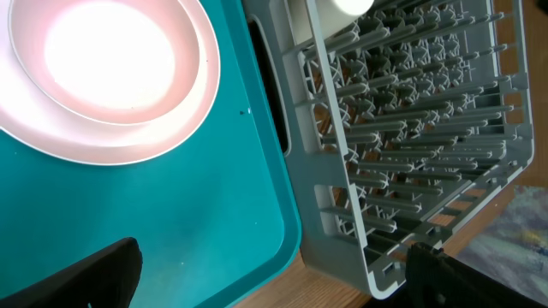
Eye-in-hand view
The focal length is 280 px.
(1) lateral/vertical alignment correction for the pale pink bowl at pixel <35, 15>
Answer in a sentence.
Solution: The gripper is lined up with the pale pink bowl at pixel <35, 15> once it moves 7.2 inches to the left and 2.9 inches up.
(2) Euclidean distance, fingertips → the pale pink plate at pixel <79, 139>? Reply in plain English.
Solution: Distance from the fingertips to the pale pink plate at pixel <79, 139>: 8.4 inches.
